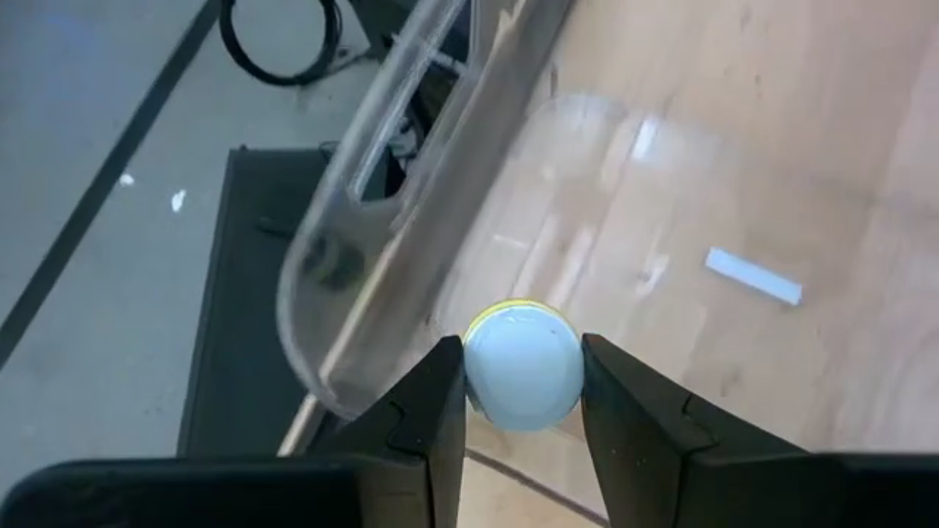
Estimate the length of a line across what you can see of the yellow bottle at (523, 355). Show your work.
Actual size ≈ 2.6 cm
Edge pixels: (517, 300), (531, 429)
Size in pixels = sqrt((531 - 517)^2 + (429 - 300)^2) = 130 px
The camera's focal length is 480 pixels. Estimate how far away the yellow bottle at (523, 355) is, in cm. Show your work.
Distance from the camera = focal length * actual size / size in pixels = 480 * 2.6 / 130 = 9.6 cm
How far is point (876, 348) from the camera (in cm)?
18.4
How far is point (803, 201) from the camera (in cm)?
19.9
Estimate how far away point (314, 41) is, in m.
1.21
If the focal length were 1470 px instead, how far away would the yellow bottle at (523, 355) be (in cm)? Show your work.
Distance from the camera = focal length * actual size / size in pixels = 1470 * 2.6 / 130 = 29.4 cm
